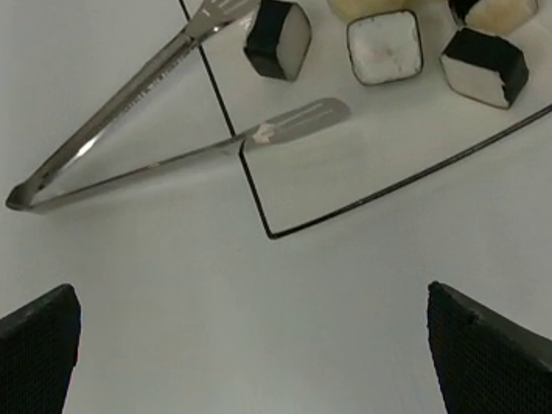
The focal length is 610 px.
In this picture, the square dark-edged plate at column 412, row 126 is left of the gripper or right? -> right
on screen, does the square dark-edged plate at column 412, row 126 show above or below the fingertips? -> above
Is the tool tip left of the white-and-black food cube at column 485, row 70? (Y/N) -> Y
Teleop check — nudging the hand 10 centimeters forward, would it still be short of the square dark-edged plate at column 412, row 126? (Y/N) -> Y
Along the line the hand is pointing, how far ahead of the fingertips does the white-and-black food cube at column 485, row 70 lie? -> 19.1 centimeters
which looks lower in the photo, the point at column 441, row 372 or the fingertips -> the point at column 441, row 372
